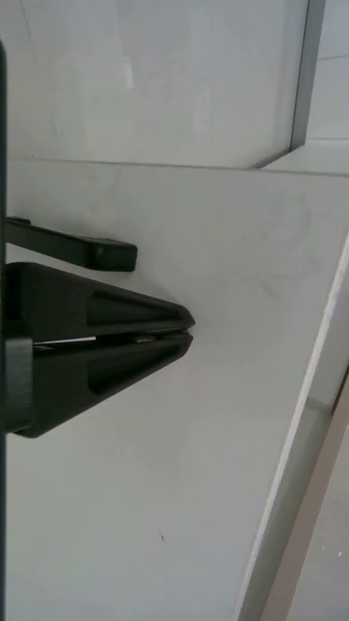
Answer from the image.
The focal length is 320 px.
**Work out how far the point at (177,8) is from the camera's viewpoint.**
97.9cm.

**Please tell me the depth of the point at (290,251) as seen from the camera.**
9.3cm.

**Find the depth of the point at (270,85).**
165.0cm.

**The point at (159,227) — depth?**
11.0cm.

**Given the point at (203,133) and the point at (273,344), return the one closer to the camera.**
The point at (273,344).

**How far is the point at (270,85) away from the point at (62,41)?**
135.5cm.

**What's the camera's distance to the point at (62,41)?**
71.5cm.

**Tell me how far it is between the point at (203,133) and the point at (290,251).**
136.1cm.

